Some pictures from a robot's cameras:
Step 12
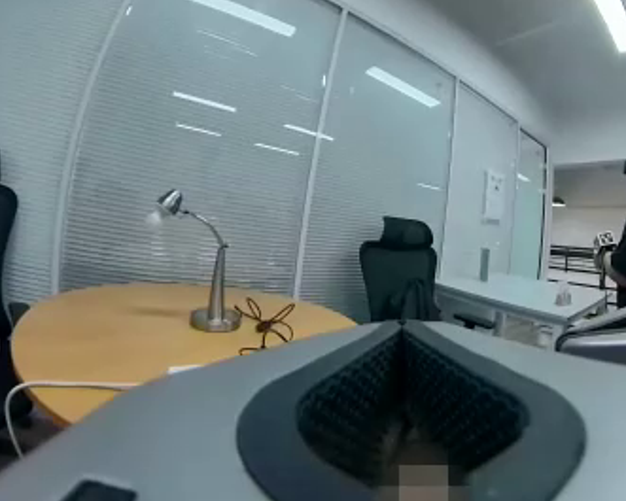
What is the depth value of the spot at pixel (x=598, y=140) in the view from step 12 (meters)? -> 2.17 m
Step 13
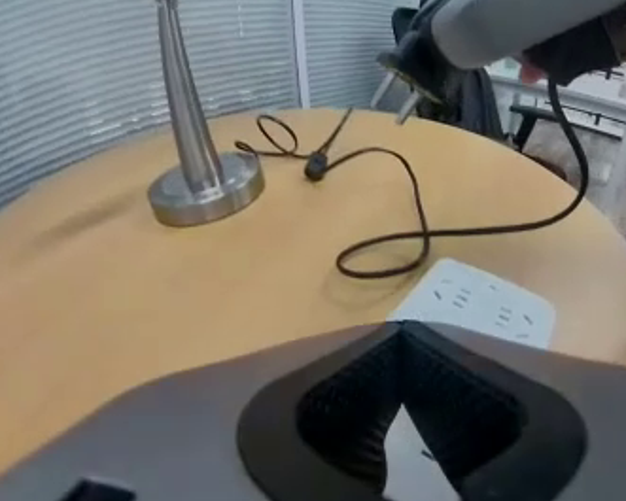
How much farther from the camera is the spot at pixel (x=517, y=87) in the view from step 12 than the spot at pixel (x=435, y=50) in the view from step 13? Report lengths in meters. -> 2.16 m
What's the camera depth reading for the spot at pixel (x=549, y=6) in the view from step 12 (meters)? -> 1.41 m
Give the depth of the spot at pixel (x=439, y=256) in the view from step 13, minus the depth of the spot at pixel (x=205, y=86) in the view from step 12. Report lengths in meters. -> -0.97 m
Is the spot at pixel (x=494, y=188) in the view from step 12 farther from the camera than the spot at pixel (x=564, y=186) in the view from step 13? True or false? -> true
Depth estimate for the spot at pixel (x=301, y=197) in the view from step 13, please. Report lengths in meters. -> 0.35 m
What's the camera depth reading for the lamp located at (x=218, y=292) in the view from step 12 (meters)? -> 0.90 m
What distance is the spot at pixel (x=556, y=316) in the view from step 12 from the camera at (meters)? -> 1.05 m
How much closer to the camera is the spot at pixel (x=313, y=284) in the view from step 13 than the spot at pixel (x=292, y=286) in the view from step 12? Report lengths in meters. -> 1.31 m
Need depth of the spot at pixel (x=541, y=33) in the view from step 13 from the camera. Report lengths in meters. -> 0.05 m
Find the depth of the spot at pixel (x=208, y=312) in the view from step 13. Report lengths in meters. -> 0.24 m
